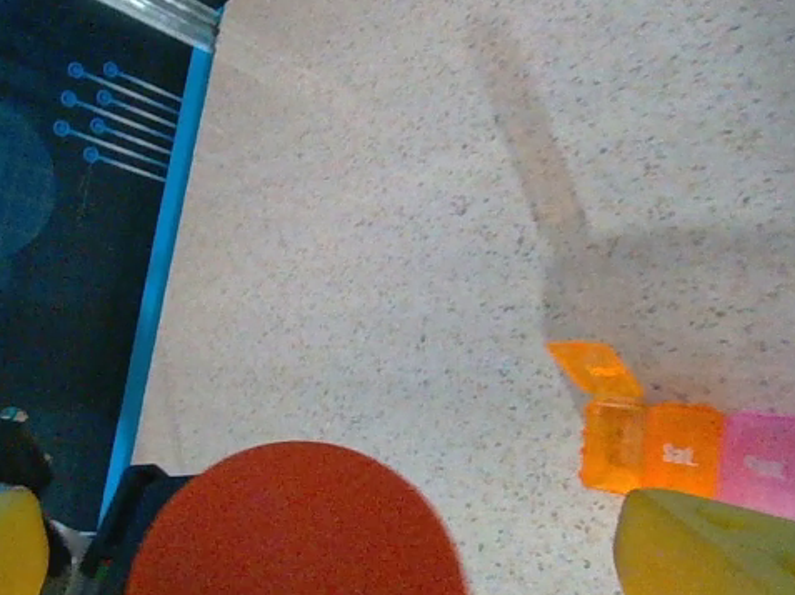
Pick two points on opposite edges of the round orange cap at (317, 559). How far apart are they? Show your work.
True size ≈ 4.8 cm
Edges: (135, 559), (459, 559)
Apparent size = 459 - 135 = 324 px
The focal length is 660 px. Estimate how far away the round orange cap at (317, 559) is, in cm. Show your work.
Distance = focal length · true size / apparent size = 660 · 4.8 / 324 = 9.8 cm
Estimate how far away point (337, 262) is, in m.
0.49
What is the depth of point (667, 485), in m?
0.25
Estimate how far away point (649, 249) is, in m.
0.31
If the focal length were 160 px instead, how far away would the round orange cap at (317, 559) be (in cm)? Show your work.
Distance = focal length · true size / apparent size = 160 · 4.8 / 324 = 2.4 cm
